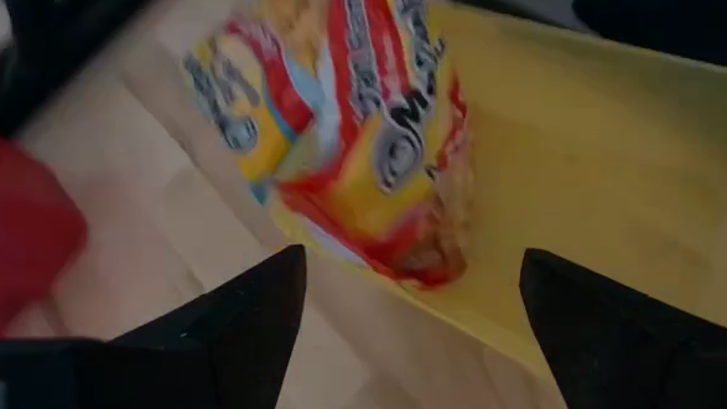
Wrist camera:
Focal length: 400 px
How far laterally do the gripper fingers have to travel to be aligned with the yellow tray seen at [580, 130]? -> Right 3.7 inches.
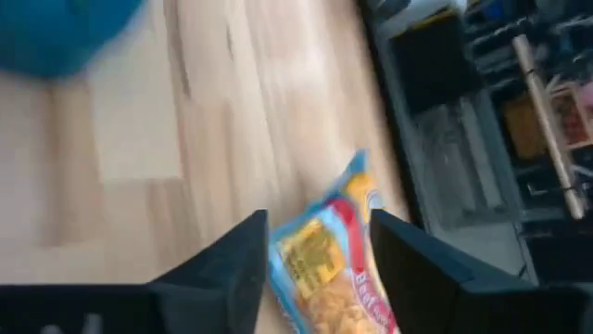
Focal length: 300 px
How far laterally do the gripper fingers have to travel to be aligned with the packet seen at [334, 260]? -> Right 0.5 inches.
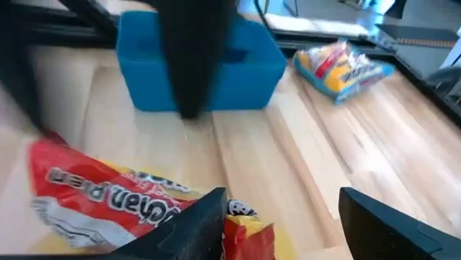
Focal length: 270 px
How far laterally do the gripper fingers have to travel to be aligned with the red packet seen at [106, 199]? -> Left 3.1 inches.
